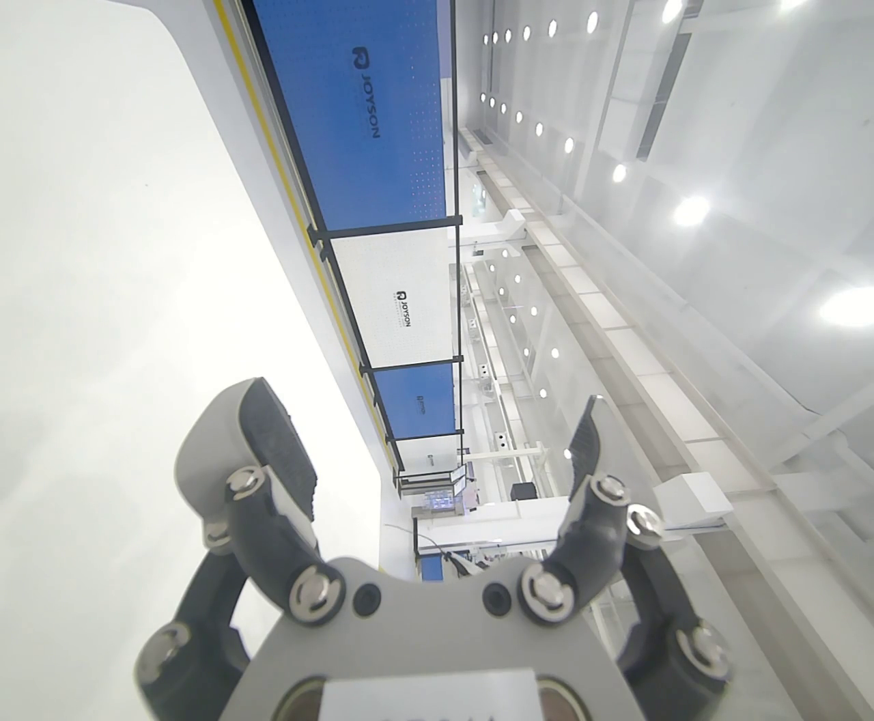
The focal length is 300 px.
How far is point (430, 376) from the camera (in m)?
2.318
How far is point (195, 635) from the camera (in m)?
0.065
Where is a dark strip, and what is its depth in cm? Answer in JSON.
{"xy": [447, 221], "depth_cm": 167.9}
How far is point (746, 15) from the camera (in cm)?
248.9
